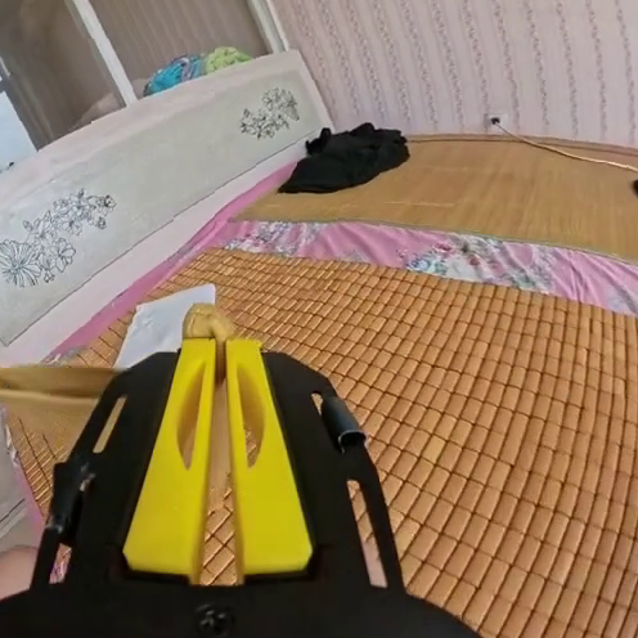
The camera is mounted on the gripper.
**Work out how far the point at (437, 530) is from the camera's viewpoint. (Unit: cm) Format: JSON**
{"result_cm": 36.7}

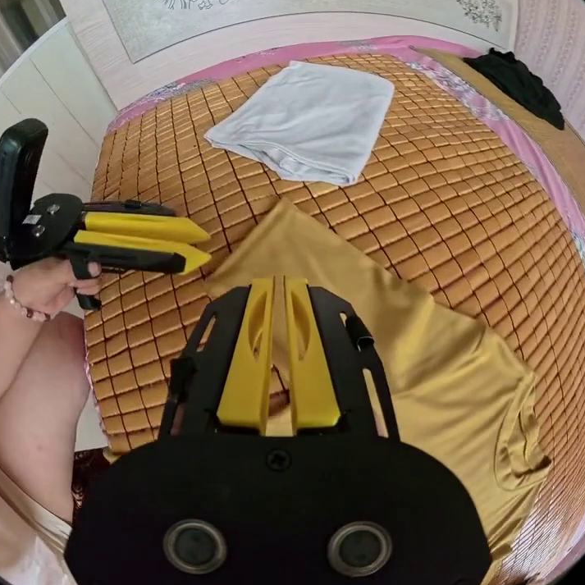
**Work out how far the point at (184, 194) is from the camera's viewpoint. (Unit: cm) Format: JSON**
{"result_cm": 29.2}

